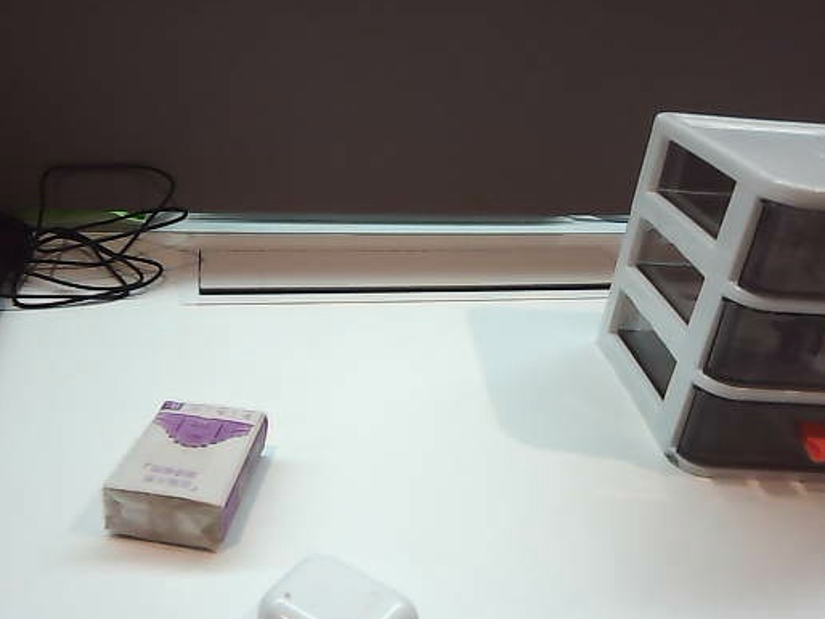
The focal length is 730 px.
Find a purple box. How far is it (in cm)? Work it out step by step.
Pixel: (188, 469)
Edge pixels: (119, 462), (246, 483)
Size in the image = sqrt((246 - 119)^2 + (483 - 462)^2) = 129 px
Physical size: about 5.8 cm
Depth = focal length * physical size / size in the image = 730 * 5.8 / 129 = 32.8 cm
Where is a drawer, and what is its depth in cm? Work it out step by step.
Pixel: (792, 343)
Edge pixels: (786, 387), (795, 315)
Size in the image = sqrt((795 - 786)^2 + (387 - 315)^2) = 73 px
Physical size: about 3.8 cm
Depth = focal length * physical size / size in the image = 730 * 3.8 / 73 = 38.0 cm
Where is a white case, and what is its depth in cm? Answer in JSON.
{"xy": [339, 616], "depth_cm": 27.1}
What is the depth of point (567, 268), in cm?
66.6
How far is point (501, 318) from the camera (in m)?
0.56
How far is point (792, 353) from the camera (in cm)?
36.6
